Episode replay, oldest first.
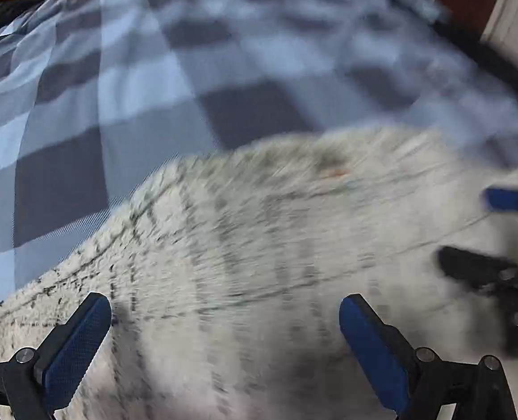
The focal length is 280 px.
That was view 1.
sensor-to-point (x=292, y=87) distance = 22.3 centimetres
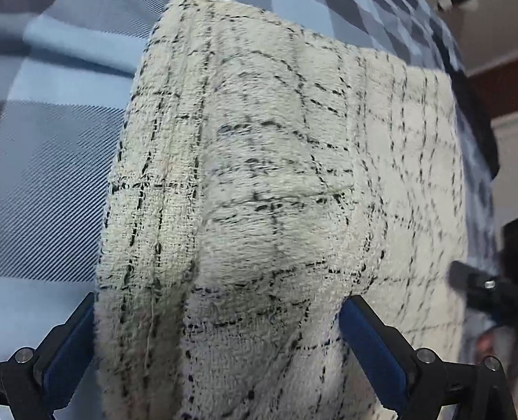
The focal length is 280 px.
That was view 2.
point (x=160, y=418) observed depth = 7.6 centimetres
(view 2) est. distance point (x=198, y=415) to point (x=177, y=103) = 12.1 centimetres
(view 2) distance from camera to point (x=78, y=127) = 9.4 centimetres
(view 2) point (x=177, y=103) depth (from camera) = 10.0 centimetres
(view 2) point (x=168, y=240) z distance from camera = 8.8 centimetres
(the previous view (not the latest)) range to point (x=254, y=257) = 13.5 centimetres
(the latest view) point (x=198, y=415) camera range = 8.0 centimetres
